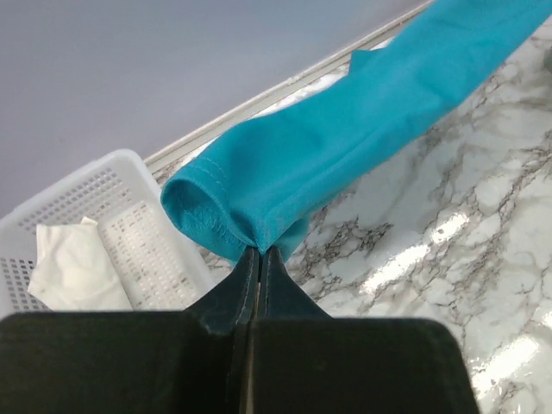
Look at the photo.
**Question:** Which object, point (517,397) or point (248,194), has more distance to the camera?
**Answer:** point (517,397)

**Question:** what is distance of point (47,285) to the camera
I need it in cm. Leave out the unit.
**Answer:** 47.6

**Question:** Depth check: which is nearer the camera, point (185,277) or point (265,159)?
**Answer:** point (265,159)

